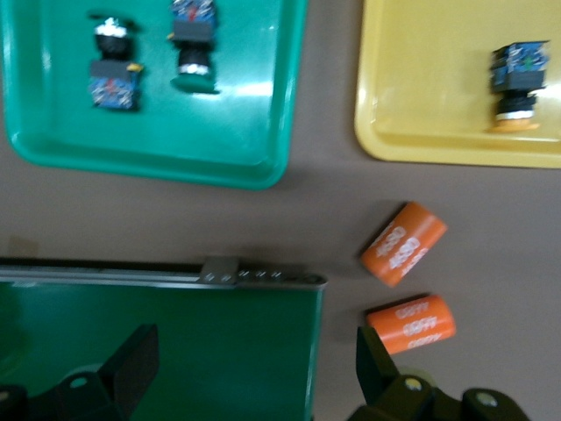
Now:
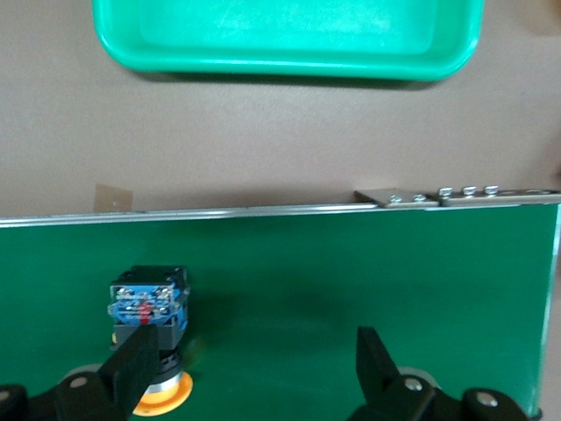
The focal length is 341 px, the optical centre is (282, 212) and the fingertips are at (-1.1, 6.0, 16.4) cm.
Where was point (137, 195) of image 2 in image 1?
[42, 245]
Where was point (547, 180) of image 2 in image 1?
[348, 258]
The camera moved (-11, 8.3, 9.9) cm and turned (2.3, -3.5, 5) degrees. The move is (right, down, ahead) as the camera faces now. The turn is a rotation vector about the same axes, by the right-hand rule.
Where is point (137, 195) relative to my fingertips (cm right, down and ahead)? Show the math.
Match in image 1: (42, 245)
Lens distortion: small
With the camera's turn undone = (42, 245) rotated by (-2.3, 3.5, -5) degrees = (75, 277)
Shift in y = 277 - 195 = 82 px
Pixels from centre = 277 - 212 = 65 px
Depth = (focal length * move down - pixels from centre * move ahead) / shift = (341 * 8.3 - 65 * 9.9) / 82 = (2830.3 - 643.5) / 82 = 2186.8 / 82 = 26.7 cm
Right of the camera = (x - centre x) * depth / focal length = (137 - 282) * 26.7 / 341 = -11.4 cm
Down from the camera = (y - centre y) * depth / focal length = (195 - 212) * 26.7 / 341 = -1.3 cm
Offset = (right, down, depth) - fingertips = (-11.4, -1.3, 26.7) - (-1.1, 6.0, 16.4) = (-10.3, -7.3, 10.3) cm
Between the fingers? no
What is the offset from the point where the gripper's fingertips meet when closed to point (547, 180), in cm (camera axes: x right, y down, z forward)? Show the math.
Match in image 1: (348, 258)
Lens distortion: small
With the camera's turn undone = (348, 258) rotated by (-2.3, 3.5, -5) degrees = (375, 266)
Shift in x = 375 - 547 = -172 px
Pixels from centre = 375 - 282 = 93 px
Depth = (focal length * move right - pixels from centre * move ahead) / shift = (341 * (-11) - 93 * 9.9) / (-172) = (-3751 - 920.7) / (-172) = -4671.7 / (-172) = 27.2 cm
Right of the camera ~ 21.4 cm
Down from the camera ~ -2.6 cm
Offset = (right, down, depth) - fingertips = (21.4, -2.6, 27.2) - (-1.1, 6.0, 16.4) = (22.5, -8.6, 10.8) cm
Between the fingers? no
